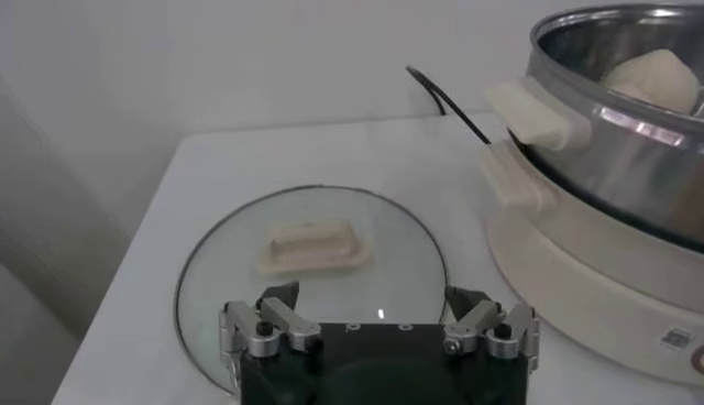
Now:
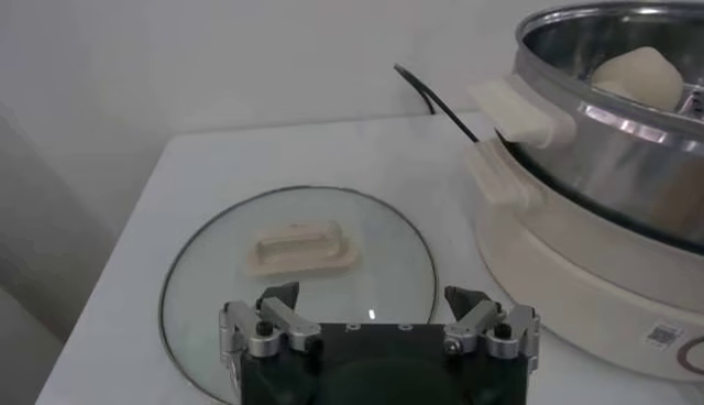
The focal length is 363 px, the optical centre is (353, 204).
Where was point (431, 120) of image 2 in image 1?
[443, 121]
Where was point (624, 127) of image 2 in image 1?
[639, 129]
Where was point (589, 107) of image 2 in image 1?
[604, 109]
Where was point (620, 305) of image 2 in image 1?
[634, 307]
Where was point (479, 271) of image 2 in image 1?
[489, 271]
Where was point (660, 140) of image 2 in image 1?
[676, 143]
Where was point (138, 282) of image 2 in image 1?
[153, 278]
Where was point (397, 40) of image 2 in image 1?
[409, 41]
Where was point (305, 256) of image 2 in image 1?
[317, 255]
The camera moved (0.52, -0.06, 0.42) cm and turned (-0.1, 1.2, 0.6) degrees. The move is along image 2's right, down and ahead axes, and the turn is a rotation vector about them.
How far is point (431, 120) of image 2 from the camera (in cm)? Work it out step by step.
Same point in image 1: (443, 121)
Lens distortion: small
With the camera's turn undone = (443, 121) rotated by (0.1, -1.2, -0.6) degrees = (434, 120)
Parallax in x = 434 - 431 = 3 px, too small to triangulate
Estimated depth ≈ 61.3 cm
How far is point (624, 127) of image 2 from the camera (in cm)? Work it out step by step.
Same point in image 1: (639, 129)
Lens distortion: small
With the camera's turn undone = (639, 129) rotated by (0.1, -1.2, -0.6) degrees = (626, 127)
Parallax in x = 626 - 624 = 2 px, too small to triangulate
Estimated depth ≈ 20.2 cm
